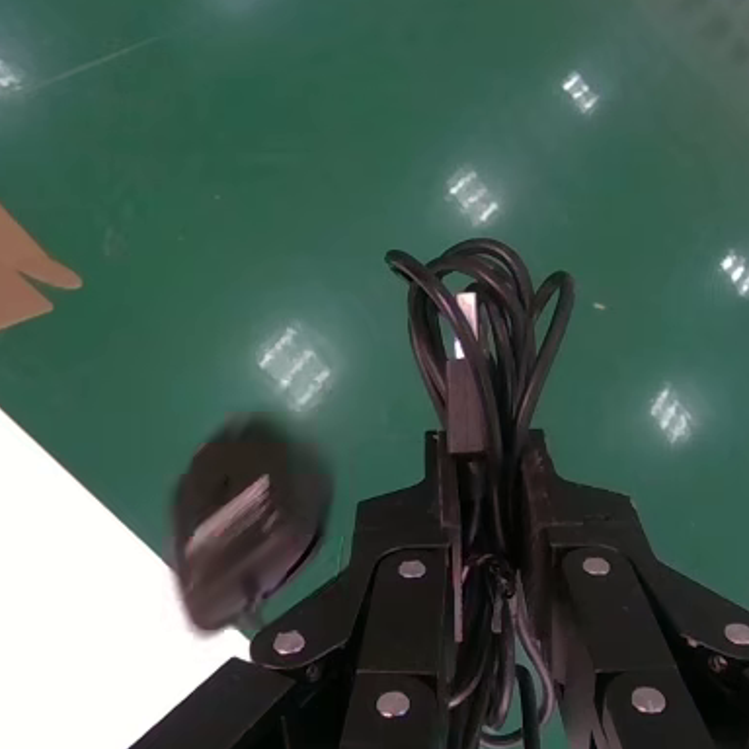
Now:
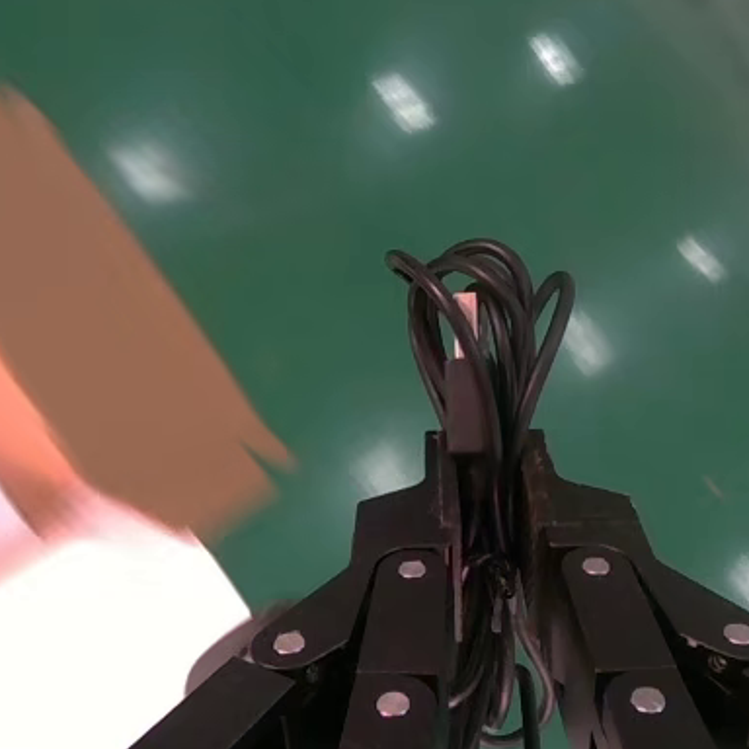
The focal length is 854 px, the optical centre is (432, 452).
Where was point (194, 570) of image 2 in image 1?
out of view
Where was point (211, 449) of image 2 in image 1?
out of view
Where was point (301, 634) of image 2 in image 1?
on the gripper
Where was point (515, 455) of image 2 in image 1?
on the gripper
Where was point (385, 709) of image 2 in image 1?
on the gripper
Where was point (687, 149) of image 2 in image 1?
out of view
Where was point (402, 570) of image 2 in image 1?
on the gripper
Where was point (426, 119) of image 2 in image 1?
out of view
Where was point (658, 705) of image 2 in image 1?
on the gripper
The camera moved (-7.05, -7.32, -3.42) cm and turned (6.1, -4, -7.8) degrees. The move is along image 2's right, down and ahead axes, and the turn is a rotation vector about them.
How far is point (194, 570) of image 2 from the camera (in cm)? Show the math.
Match in image 1: out of view, so can't triangulate
Depth by eye ≈ 46.7 cm
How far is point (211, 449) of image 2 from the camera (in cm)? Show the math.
Match in image 1: out of view, so can't triangulate
Depth by eye ≈ 50.4 cm
